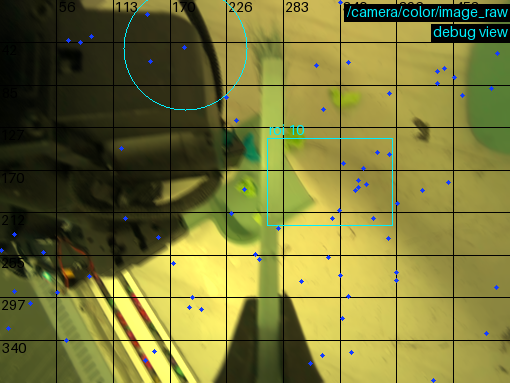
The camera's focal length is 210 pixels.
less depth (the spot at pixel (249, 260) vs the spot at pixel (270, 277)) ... the spot at pixel (270, 277)
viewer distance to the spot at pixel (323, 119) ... 31 cm
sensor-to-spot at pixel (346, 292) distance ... 28 cm
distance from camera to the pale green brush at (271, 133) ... 9 cm
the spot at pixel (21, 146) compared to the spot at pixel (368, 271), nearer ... the spot at pixel (21, 146)
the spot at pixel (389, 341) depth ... 26 cm
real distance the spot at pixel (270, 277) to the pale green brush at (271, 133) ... 5 cm
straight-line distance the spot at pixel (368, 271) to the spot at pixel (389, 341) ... 8 cm
